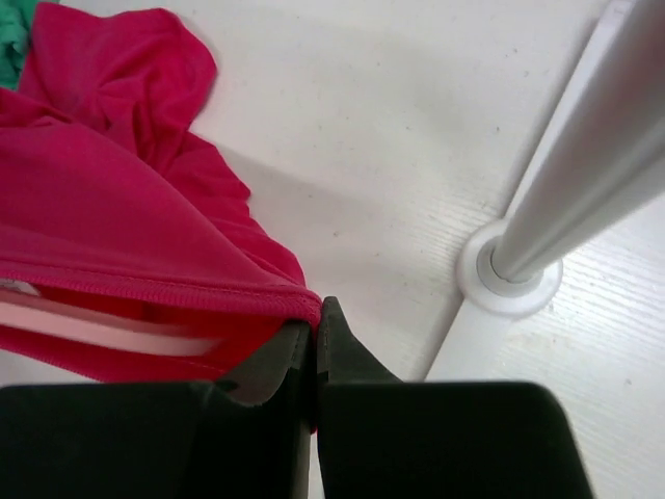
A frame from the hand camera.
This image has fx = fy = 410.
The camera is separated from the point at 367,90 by 299 mm.
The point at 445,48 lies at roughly 292 mm from the camera.
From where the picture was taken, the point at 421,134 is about 286 mm away.
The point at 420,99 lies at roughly 290 mm from the camera.
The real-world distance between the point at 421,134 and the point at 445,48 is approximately 67 mm.
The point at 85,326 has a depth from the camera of 155 mm.
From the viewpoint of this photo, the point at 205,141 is 318 mm away.
